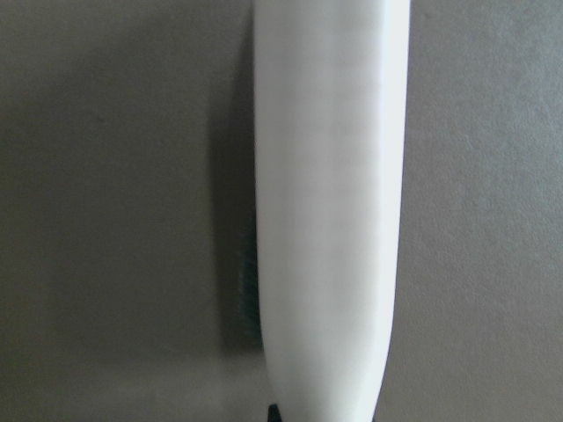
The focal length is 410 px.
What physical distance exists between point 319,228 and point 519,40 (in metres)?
0.13

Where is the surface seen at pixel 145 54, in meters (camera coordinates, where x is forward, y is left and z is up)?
(0.161, 0.054, 0.062)

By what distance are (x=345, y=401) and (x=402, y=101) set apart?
0.09 m

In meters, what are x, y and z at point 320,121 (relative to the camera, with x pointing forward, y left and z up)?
(0.112, -0.010, 0.024)

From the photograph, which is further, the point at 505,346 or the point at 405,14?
the point at 505,346

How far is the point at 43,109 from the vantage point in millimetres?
161

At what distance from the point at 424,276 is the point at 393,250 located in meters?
0.05

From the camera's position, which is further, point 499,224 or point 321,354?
point 499,224

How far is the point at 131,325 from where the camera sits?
0.17 m

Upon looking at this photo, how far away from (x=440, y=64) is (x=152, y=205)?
130mm

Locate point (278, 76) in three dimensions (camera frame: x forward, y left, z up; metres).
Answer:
(0.115, 0.001, 0.038)

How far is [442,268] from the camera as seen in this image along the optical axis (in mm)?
171

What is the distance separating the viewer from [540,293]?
0.570 feet

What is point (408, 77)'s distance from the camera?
0.543ft

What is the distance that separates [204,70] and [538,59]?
0.450 feet

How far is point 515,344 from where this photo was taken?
0.573 ft

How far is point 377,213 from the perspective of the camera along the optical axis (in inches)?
4.63

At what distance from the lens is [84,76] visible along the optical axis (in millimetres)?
161

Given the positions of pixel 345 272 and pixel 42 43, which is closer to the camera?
pixel 345 272

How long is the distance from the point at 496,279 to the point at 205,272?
123mm

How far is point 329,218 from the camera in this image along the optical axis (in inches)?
4.49
